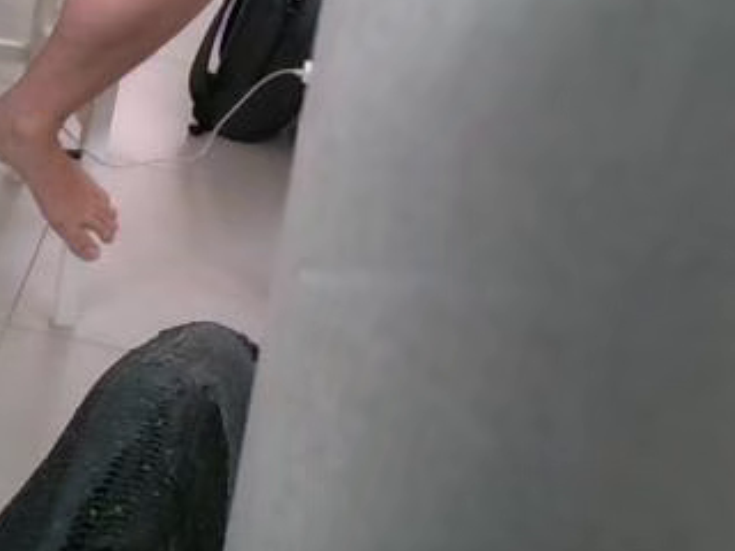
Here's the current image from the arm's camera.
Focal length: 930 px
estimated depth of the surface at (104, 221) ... 117.2 cm
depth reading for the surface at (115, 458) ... 6.6 cm
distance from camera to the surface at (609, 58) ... 4.5 cm
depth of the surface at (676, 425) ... 5.2 cm
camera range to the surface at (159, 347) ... 7.8 cm
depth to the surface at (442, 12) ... 4.7 cm
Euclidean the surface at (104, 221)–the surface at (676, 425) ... 117.6 cm
